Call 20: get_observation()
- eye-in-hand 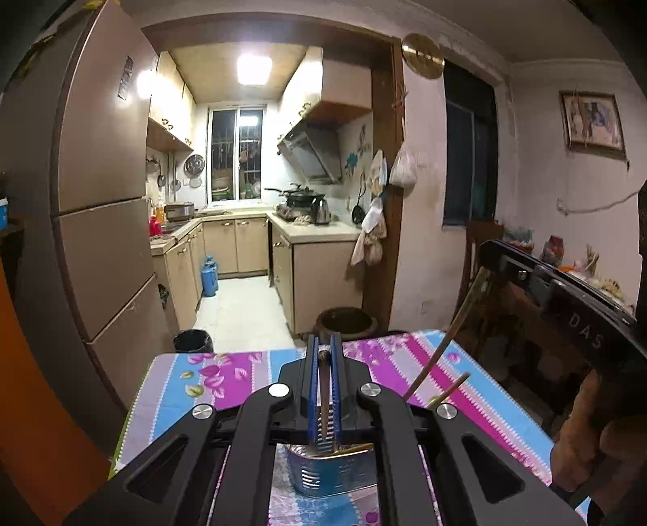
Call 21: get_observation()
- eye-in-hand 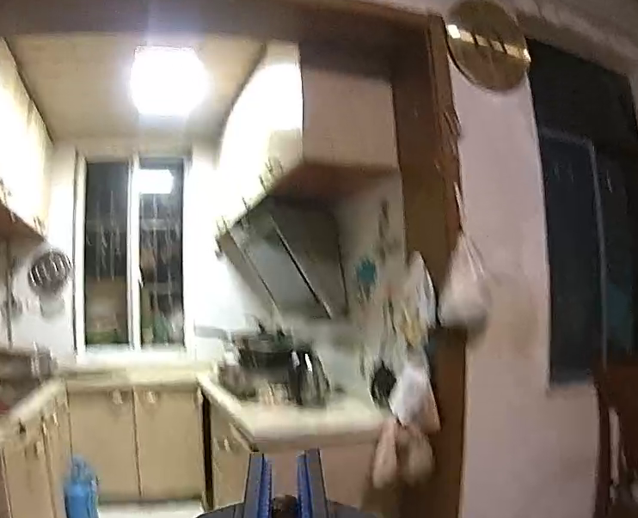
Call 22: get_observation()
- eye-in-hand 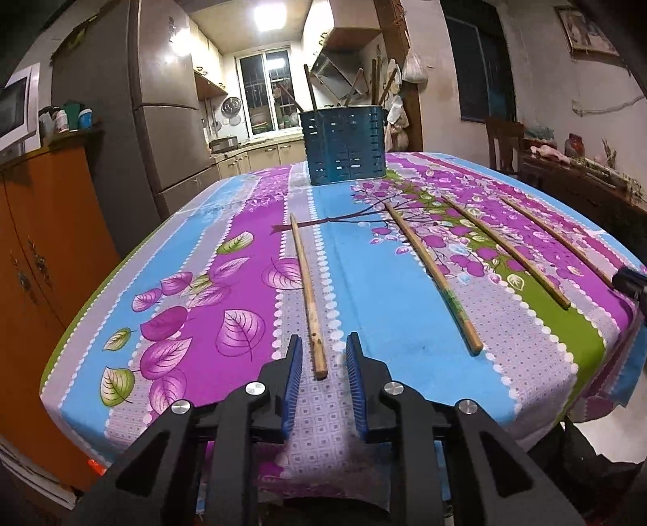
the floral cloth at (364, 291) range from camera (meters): 0.18
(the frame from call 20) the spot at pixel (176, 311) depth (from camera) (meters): 1.47
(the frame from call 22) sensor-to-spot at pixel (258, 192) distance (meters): 0.47
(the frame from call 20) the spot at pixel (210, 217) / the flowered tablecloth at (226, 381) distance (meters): 2.64
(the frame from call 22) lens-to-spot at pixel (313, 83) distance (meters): 2.72
